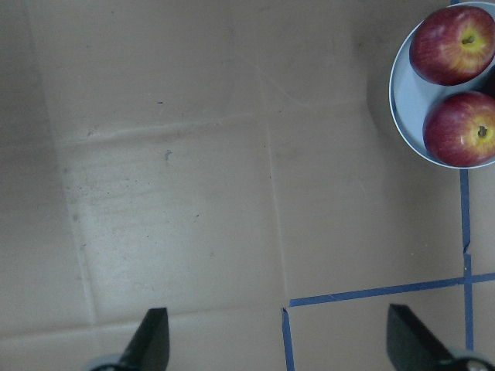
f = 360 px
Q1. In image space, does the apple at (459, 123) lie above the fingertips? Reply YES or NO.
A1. YES.

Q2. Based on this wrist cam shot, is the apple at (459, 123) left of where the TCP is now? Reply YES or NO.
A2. NO.

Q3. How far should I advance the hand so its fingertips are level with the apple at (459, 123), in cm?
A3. 21.2 cm.

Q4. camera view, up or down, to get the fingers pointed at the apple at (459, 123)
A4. Up.

